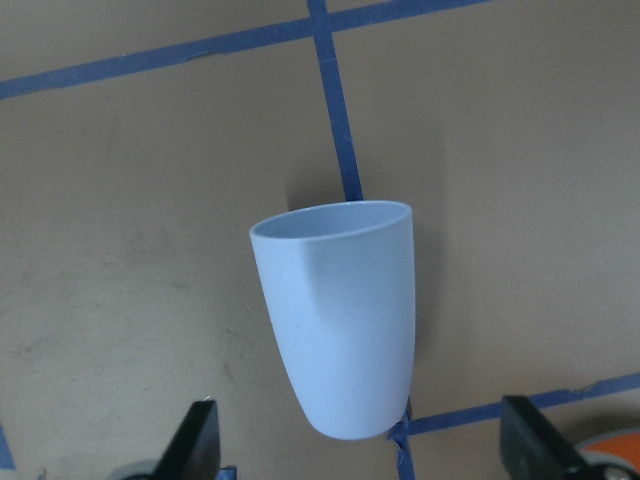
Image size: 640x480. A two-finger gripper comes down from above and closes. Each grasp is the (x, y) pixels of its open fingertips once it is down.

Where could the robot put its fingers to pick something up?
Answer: [[253, 318], [423, 310]]

